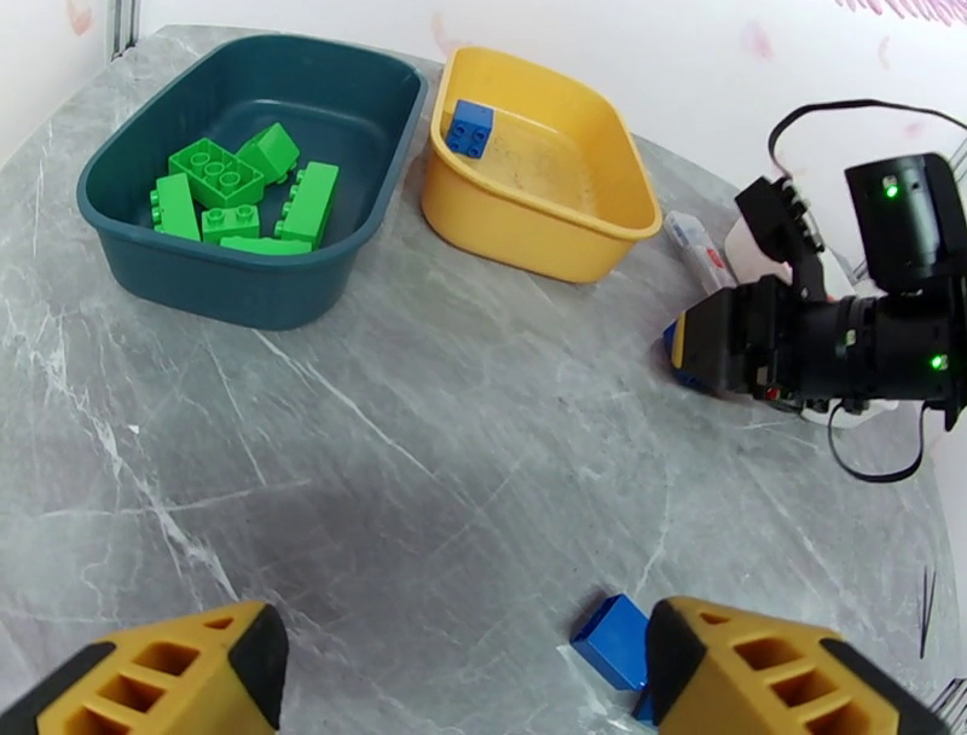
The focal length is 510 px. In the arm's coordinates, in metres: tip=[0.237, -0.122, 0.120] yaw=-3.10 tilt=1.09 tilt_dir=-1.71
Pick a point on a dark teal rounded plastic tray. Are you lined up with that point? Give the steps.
Dark teal rounded plastic tray: pixel (242, 290)
Spot straight below the gripper: (378, 648)
Offset right in the picture ≈ -0.079 m
Offset up in the picture ≈ 0.134 m
Picture right, in the arm's axes = (cos(yaw), sin(yaw)) = (cos(-3.10), sin(-3.10)) = (-0.999, -0.042)
Picture up, in the arm's axes = (-sin(yaw), cos(yaw)) = (0.042, -0.999)
Move = offset right × picture right + offset up × picture up = -0.079 × (-0.999, -0.042) + 0.134 × (0.042, -0.999) = (0.085, -0.131) m
New position = tip + move = (0.237, -0.122) + (0.085, -0.131) = (0.322, -0.253) m
Length of the move = √(0.085² + (-0.131)²) = 0.156 m
Lined up (within 0.02 m)? 0.156 ≥ 0.02, so no
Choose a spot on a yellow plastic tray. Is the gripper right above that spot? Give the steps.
Yellow plastic tray: pixel (520, 230)
Spot straight below the gripper: (378, 648)
Offset right in the picture ≈ 0.057 m
Offset up in the picture ≈ 0.223 m
Picture right, in the arm's axes = (cos(yaw), sin(yaw)) = (cos(-3.10), sin(-3.10)) = (-0.999, -0.042)
Picture up, in the arm's axes = (-sin(yaw), cos(yaw)) = (0.042, -0.999)
Move = offset right × picture right + offset up × picture up = 0.057 × (-0.999, -0.042) + 0.223 × (0.042, -0.999) = (-0.048, -0.225) m
New position = tip + move = (0.237, -0.122) + (-0.048, -0.225) = (0.189, -0.347) m
Length of the move = √((-0.048)² + (-0.225)²) = 0.230 m
Lined up (within 0.02 m)? 0.230 ≥ 0.02, so no
